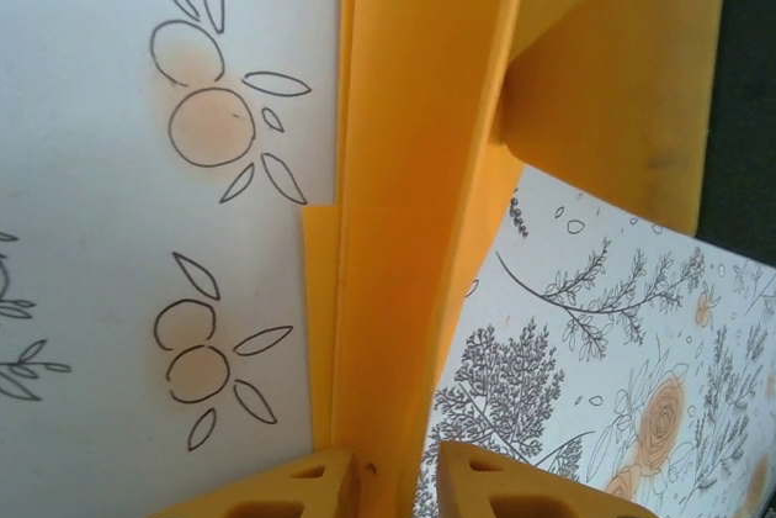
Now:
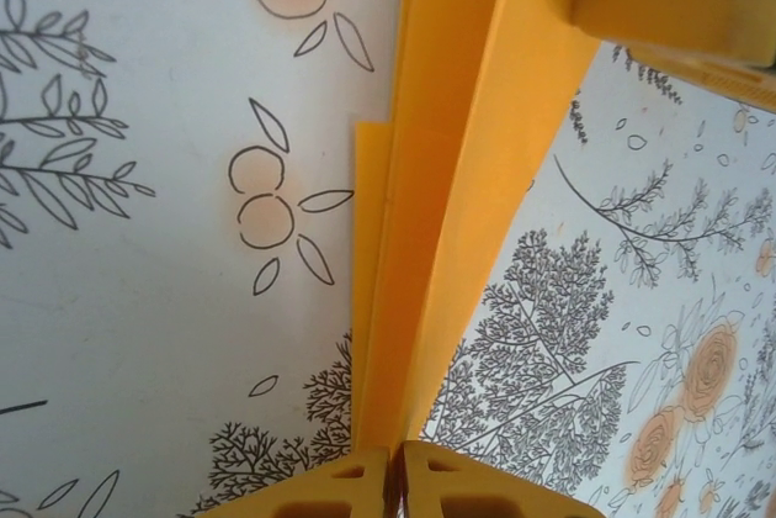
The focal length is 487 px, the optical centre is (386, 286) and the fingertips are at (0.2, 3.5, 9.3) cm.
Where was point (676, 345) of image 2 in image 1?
[628, 408]
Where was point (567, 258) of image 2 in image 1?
[516, 348]
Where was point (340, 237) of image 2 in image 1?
[281, 374]
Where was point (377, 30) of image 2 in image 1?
[310, 161]
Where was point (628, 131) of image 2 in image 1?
[567, 217]
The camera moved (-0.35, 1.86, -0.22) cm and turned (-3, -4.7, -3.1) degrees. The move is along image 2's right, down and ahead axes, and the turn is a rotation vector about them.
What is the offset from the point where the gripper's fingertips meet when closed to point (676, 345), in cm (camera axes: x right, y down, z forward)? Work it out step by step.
Match in image 1: (628, 408)
Lens distortion: small
Corrected for the turn = (628, 408) rotated by (3, 4.7, 3.1) degrees = (670, 400)
Disparity in y = 400 − 345 = 55 px
Pixels from centre = 400 − 286 = 114 px
Depth = (focal length × move down − pixels from centre × move ahead) ÷ disparity = (487 × 1.86 − 114 × (-0.22)) ÷ 55 = (905.82 − (-25.08)) ÷ 55 = 930.9 ÷ 55 = 16.9 cm
Right of the camera = (x − centre x) × depth ÷ focal length = (676 − 386) × 16.9 ÷ 487 = 10.1 cm
Down from the camera = (y − centre y) × depth ÷ focal length = (345 − 286) × 16.9 ÷ 487 = 2.0 cm
From the fingertips = (right, down, depth) − fingertips = (10.1, 2.0, 16.9) − (0.2, 3.5, 9.3) = (9.9, -1.5, 7.6) cm
Would the fingertips close on that exact spot? no
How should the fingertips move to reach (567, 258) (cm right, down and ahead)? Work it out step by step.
Match in image 1: (516, 348)
Lens distortion: small
Corrected for the turn = (516, 348) rotated by (3, 4.7, 3.1) degrees = (556, 332)
Disparity in y = 332 − 258 = 74 px
Pixels from centre = 332 − 286 = 46 px
Depth = (focal length × move down − pixels from centre × move ahead) ÷ disparity = (487 × 1.86 − 46 × (-0.22)) ÷ 74 = (905.82 − (-10.12)) ÷ 74 = 915.94 ÷ 74 = 12.4 cm
Right of the camera = (x − centre x) × depth ÷ focal length = (567 − 386) × 12.4 ÷ 487 = 4.6 cm
Down from the camera = (y − centre y) × depth ÷ focal length = (258 − 286) × 12.4 ÷ 487 = -0.7 cm
From the fingertips = (right, down, depth) − fingertips = (4.6, -0.7, 12.4) − (0.2, 3.5, 9.3) = (4.4, -4.2, 3.1) cm
Would the fingertips close on that exact spot? no
